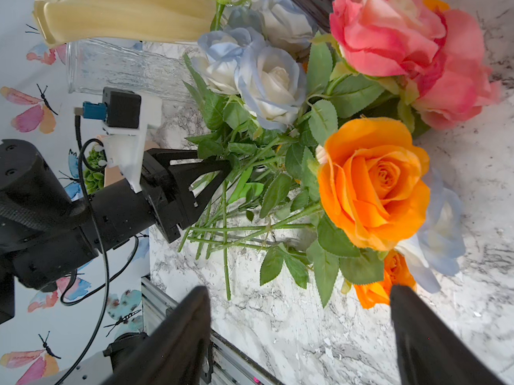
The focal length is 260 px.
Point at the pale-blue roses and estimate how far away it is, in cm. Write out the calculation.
Location: (266, 84)
Opposite edges: (237, 88), (305, 88)
Size in the image = 305 − 237 = 68 px
Physical size ≈ 6.2 cm
Distance from the camera = focal length × physical size / size in the image = 260 × 6.2 / 68 = 23.7 cm
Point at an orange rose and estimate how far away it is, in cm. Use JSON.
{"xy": [374, 181], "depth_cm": 15.7}
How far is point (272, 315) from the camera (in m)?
0.370
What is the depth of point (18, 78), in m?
0.612
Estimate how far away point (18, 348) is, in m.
0.586
